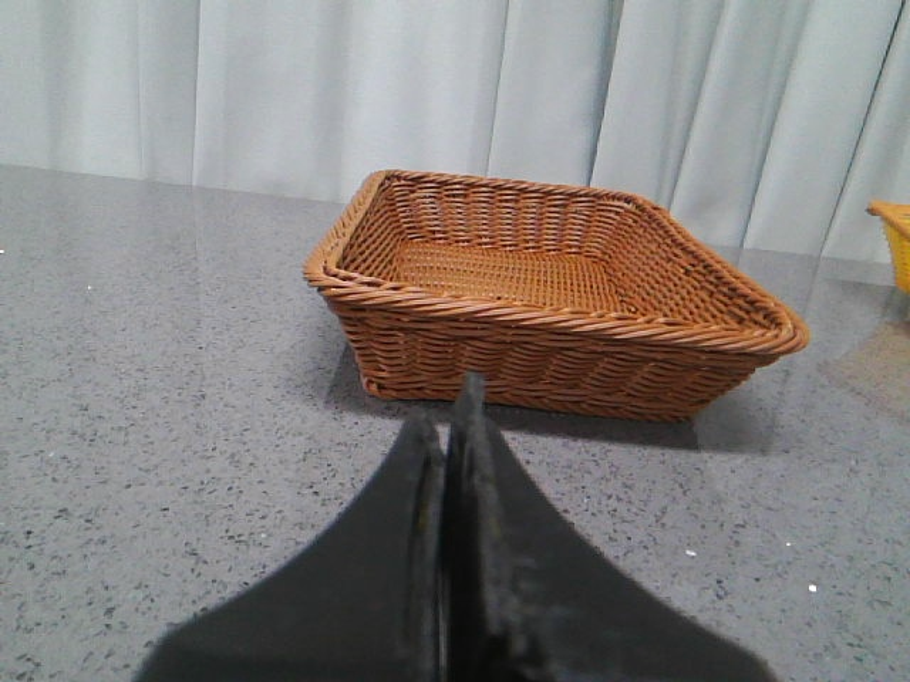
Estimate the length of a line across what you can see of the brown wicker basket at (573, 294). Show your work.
True size: about 23.6 cm
Edges: (306, 276), (797, 318)
Size in the image = sqrt((797 - 306)^2 + (318 - 276)^2) = 493 px
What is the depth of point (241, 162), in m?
0.76
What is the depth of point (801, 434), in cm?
37.5
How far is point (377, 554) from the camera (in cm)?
7.5
